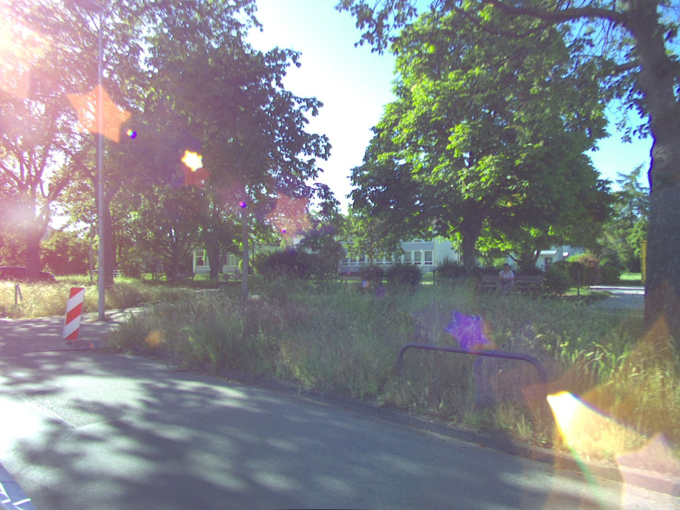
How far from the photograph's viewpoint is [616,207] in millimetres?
16192

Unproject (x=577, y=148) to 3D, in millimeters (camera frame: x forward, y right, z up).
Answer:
(13069, 7149, 3115)

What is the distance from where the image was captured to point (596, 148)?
53.3ft

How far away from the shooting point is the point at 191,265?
2621 inches

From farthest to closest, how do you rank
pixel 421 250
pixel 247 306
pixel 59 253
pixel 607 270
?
pixel 421 250
pixel 59 253
pixel 607 270
pixel 247 306

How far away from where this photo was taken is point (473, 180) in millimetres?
13776

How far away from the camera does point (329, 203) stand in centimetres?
1062

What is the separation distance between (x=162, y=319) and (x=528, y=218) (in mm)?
12398

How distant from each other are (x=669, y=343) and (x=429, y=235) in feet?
52.4

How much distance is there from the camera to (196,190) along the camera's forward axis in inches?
412

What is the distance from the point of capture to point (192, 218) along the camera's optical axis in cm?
2480

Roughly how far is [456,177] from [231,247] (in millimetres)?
18337

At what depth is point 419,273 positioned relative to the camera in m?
18.3

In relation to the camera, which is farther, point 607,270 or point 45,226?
point 607,270

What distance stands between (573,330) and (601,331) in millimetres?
302

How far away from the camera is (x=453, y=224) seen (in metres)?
18.5

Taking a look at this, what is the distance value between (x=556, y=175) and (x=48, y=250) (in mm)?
46229

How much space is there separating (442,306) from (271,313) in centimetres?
323

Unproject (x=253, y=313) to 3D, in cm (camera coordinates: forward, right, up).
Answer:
(834, -172, -111)

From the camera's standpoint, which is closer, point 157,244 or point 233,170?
point 233,170

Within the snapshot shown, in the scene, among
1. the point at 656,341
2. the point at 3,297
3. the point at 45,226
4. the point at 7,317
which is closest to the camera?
the point at 656,341

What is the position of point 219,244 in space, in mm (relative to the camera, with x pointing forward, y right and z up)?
(25695, -7381, 643)

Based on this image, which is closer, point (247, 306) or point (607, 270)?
point (247, 306)
